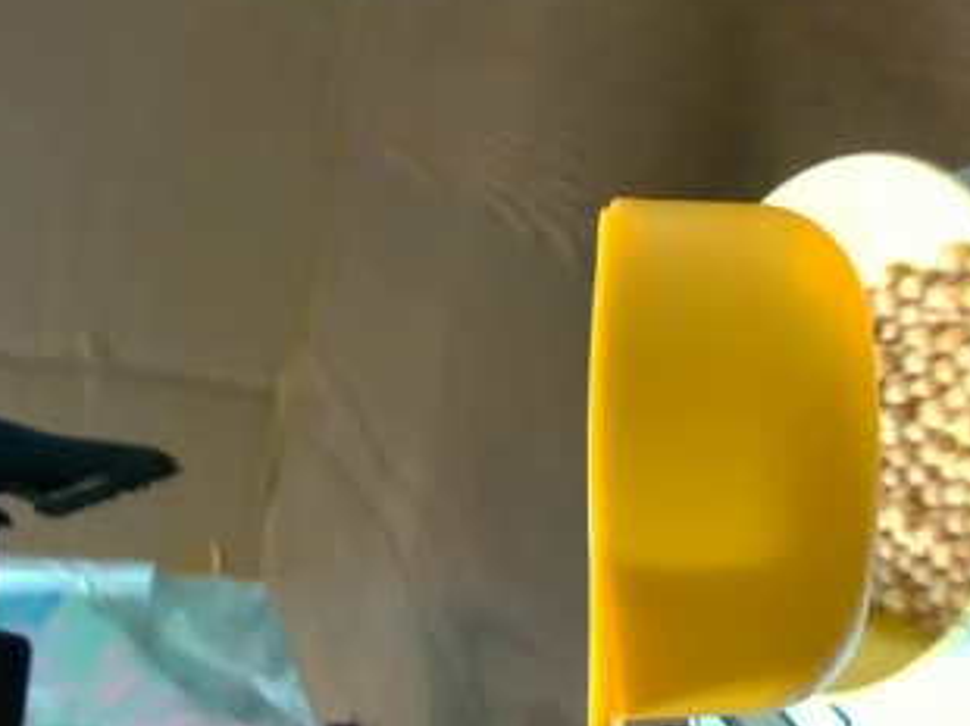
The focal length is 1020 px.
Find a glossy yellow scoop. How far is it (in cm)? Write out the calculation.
Position in the image: (733, 355)
Opposite edges: (589, 513), (871, 513)
Size in pixels = 871 - 589 = 282 px
Actual size ~ 3.0 cm
Depth = focal length * actual size / size in pixels = 1020 * 3.0 / 282 = 10.9 cm
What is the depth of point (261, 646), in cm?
111.1
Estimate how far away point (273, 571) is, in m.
1.000
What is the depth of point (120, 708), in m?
1.077
